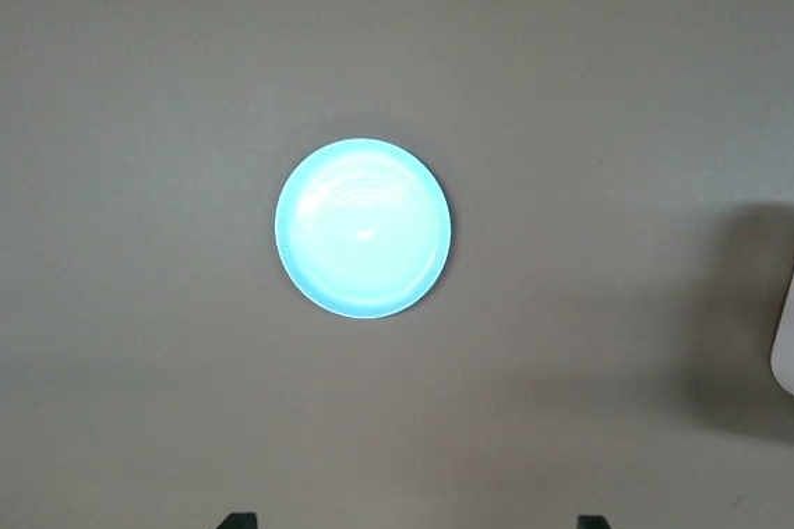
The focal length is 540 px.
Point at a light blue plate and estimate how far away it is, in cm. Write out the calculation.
Pixel: (360, 210)
Endpoints: (362, 140), (362, 317)
Size in pixels = 317 - 140 = 177 px
True size ≈ 18.3 cm
Distance from the camera = focal length · true size / size in pixels = 540 · 18.3 / 177 = 55.8 cm
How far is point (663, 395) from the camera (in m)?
0.61
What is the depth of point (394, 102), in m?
0.56
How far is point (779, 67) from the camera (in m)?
0.54
